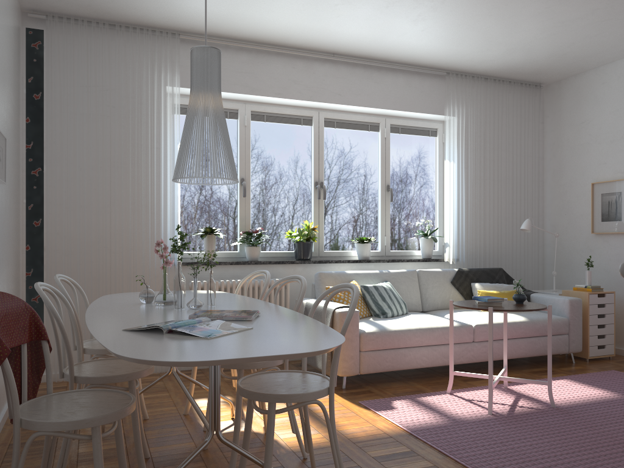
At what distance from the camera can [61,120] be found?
4267mm

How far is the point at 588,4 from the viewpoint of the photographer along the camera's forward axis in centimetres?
410

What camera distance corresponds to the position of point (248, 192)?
16.8 ft

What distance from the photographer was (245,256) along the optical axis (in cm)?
512

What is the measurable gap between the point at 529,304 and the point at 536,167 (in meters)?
2.89

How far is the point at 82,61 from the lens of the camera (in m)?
4.31

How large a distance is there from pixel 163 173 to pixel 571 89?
14.5 ft

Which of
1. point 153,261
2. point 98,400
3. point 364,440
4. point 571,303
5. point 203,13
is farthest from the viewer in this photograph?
point 571,303

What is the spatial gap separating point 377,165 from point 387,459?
354 cm

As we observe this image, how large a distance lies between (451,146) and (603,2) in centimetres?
191

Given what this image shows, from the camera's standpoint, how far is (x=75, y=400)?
2009 millimetres

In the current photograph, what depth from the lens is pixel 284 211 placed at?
530 cm

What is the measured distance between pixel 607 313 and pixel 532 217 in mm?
1390

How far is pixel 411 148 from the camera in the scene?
5850 millimetres

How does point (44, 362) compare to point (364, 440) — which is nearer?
point (44, 362)

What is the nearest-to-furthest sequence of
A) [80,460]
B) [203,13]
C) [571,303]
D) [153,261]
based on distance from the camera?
[80,460] < [203,13] < [153,261] < [571,303]

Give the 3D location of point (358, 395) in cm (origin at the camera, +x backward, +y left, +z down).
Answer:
(-390, -34, 110)

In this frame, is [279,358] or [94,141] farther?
[94,141]

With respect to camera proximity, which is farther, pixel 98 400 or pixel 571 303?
pixel 571 303

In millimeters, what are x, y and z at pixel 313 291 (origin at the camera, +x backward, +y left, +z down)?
(-4921, -14, 438)

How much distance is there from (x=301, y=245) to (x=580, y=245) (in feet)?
9.93

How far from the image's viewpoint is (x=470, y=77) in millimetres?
5724

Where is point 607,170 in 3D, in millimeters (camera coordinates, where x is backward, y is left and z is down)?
(-5447, -2983, -737)
